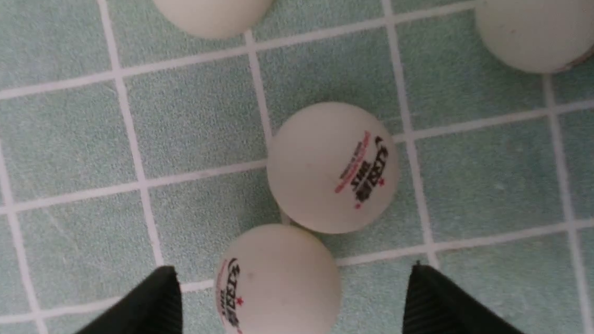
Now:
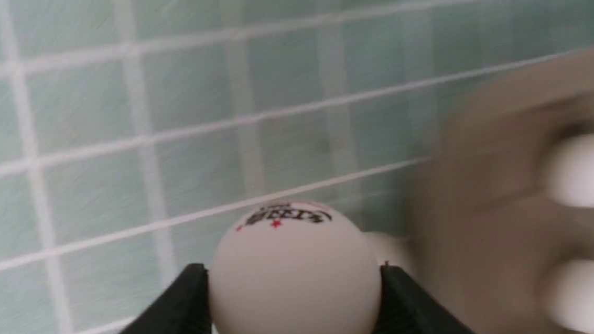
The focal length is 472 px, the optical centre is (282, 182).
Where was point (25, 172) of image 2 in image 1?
out of view
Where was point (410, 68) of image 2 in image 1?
out of view
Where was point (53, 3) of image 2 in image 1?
out of view
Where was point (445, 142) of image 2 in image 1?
out of view
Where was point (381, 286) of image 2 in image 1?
on the gripper
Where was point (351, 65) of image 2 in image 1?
out of view
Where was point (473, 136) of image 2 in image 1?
out of view
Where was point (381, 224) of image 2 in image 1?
out of view
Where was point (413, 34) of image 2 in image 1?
out of view
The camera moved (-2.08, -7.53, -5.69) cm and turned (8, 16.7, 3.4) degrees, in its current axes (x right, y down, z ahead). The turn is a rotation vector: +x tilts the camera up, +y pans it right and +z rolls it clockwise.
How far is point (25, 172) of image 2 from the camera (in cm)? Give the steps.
Same point in image 1: out of view, so can't triangulate
Estimated depth ≈ 19.9 cm
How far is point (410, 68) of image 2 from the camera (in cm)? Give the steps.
Same point in image 1: out of view, so can't triangulate
Estimated depth ≈ 23.5 cm
